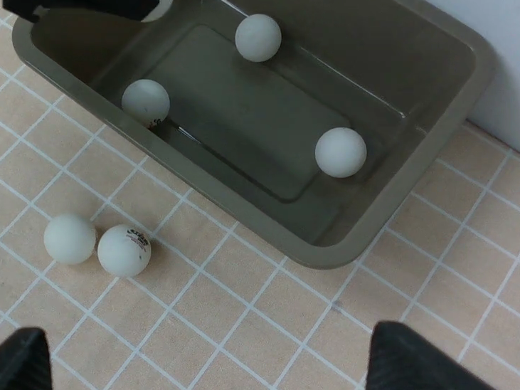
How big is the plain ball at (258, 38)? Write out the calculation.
Physical size ≈ 3.9 cm
Edges: (258, 14), (258, 61)
Size in pixels = 61 - 14 = 47 px
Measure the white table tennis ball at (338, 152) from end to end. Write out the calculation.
Physical size ≈ 4.0 cm
Edges: (315, 152), (366, 152)
Size in pixels = 366 - 315 = 51 px
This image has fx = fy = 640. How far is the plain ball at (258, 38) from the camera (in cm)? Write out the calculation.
Distance = focal length · physical size / size in pixels = 640 · 3.9 / 47 = 53.1 cm
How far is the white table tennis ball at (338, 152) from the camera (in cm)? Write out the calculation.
Distance = focal length · physical size / size in pixels = 640 · 4.0 / 51 = 50.2 cm
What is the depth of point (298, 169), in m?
0.541
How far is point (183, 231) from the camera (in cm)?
51.8
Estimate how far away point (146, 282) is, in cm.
50.1
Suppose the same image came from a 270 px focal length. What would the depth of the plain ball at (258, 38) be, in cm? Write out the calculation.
Distance = focal length · physical size / size in pixels = 270 · 3.9 / 47 = 22.4 cm
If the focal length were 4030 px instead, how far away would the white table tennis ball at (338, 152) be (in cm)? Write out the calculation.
Distance = focal length · physical size / size in pixels = 4030 · 4.0 / 51 = 316.1 cm
